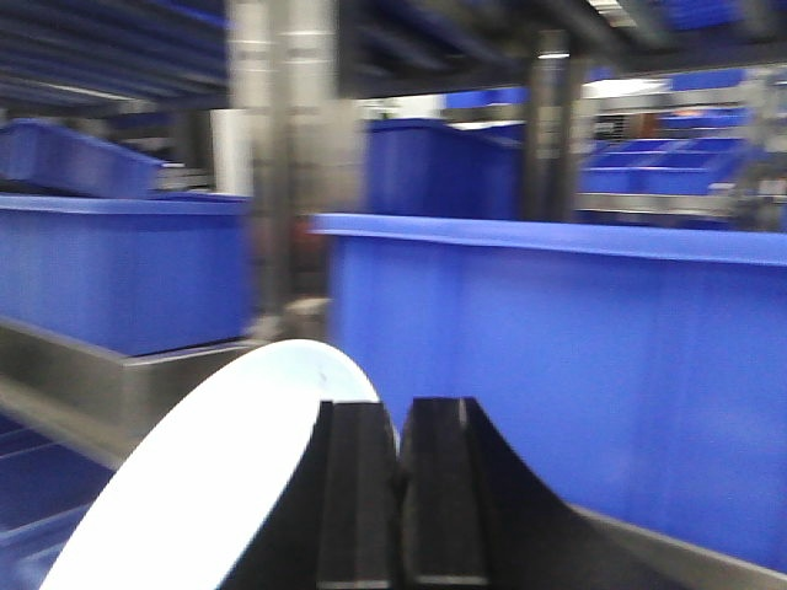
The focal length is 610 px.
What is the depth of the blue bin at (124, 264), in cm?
60.2
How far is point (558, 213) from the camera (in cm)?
102.4
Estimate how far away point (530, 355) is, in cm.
37.9
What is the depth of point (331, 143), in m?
0.56
